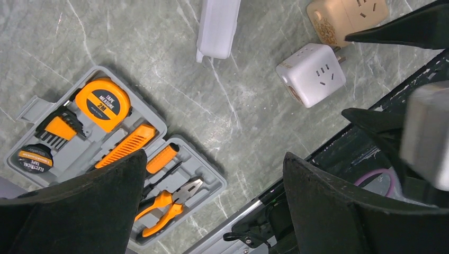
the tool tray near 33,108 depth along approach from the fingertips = 11.0 centimeters
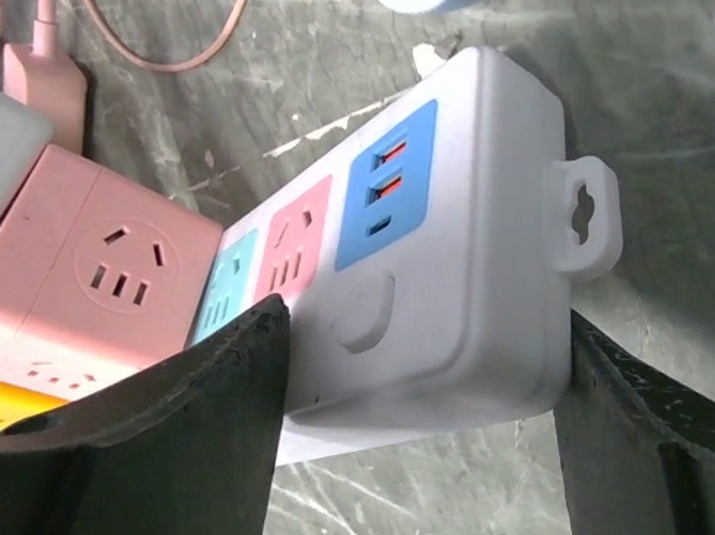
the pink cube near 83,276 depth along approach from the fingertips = 2.8 centimeters
